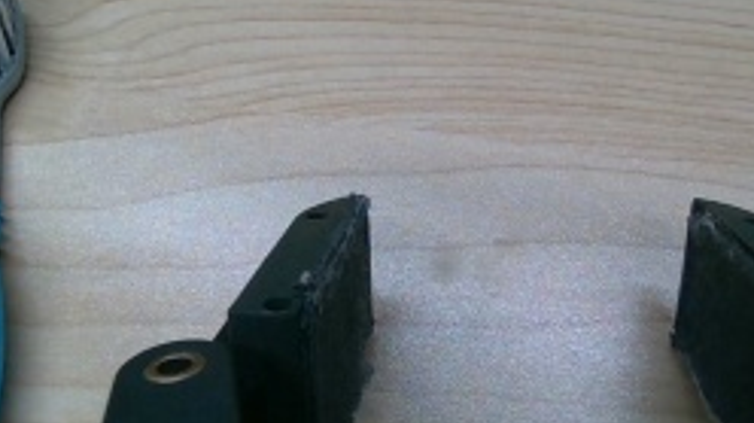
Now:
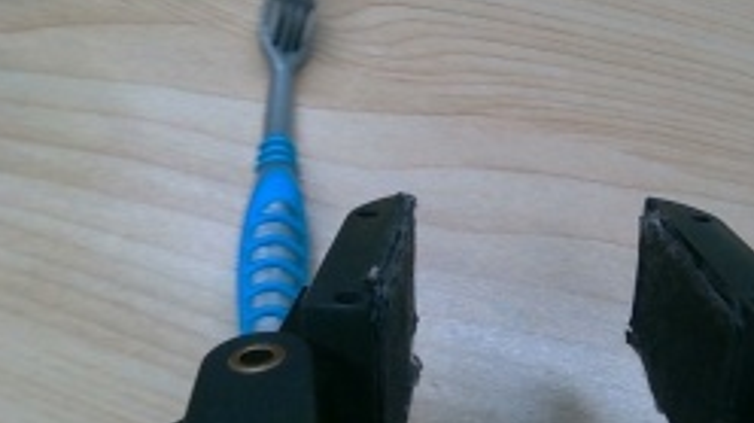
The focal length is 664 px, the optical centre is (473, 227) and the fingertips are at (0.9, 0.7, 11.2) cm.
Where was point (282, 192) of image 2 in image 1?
out of view
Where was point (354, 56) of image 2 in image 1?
[83, 68]
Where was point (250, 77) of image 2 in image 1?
out of view
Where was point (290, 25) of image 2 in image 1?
out of view
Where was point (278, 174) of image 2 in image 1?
out of view
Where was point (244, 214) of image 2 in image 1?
out of view
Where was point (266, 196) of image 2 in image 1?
out of view
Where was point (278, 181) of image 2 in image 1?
out of view
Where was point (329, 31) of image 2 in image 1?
[52, 43]
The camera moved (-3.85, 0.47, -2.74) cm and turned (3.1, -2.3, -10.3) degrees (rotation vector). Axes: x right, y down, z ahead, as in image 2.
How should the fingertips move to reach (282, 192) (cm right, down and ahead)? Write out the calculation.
In image 1: out of view, so can't triangulate
Estimated depth ≈ 13.2 cm
Right of the camera = (x - centre x) × depth / focal length = (282 - 473) × 13.2 / 664 = -3.8 cm
Down from the camera = (y - centre y) × depth / focal length = (192 - 227) × 13.2 / 664 = -0.7 cm
Offset = (right, down, depth) - fingertips = (-3.8, -0.7, 13.2) - (0.9, 0.7, 11.2) = (-4.7, -1.4, 2.0) cm
Between the fingers? no
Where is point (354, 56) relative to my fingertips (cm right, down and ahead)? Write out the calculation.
In image 1: (83, 68)
Lens distortion: small
Without the rotation = (83, 68) rotated by (-3.1, 2.3, 10.3) degrees = (153, 46)
Shift in x = 153 - 354 = -201 px
Pixels from centre = 153 - 473 = -320 px
Depth = (focal length × move right - pixels from centre × move ahead) / shift = (664 × (-3.85) - (-320) × (-2.74)) / (-201) = (-2556.4 - 876.8) / (-201) = -3433.2 / (-201) = 17.1 cm
Right of the camera = (x - centre x) × depth / focal length = (354 - 473) × 17.1 / 664 = -3.1 cm
Down from the camera = (y - centre y) × depth / focal length = (56 - 227) × 17.1 / 664 = -4.4 cm
Offset = (right, down, depth) - fingertips = (-3.1, -4.4, 17.1) - (0.9, 0.7, 11.2) = (-4.0, -5.1, 5.9) cm
Between the fingers? no
